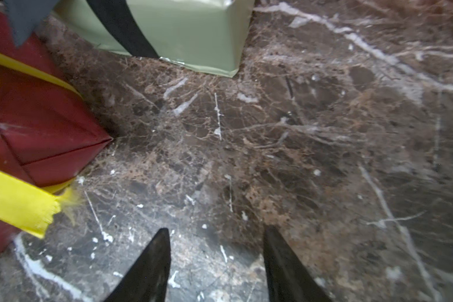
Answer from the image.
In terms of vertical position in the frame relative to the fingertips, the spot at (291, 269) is further down.
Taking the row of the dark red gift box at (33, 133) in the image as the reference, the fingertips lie below it.
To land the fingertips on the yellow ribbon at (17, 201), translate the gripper 10.0 cm to the left, 1.2 cm up and 0.8 cm forward.
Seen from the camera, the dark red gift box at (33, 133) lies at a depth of 10.8 cm.
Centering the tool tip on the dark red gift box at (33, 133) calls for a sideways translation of 10.2 cm to the left.
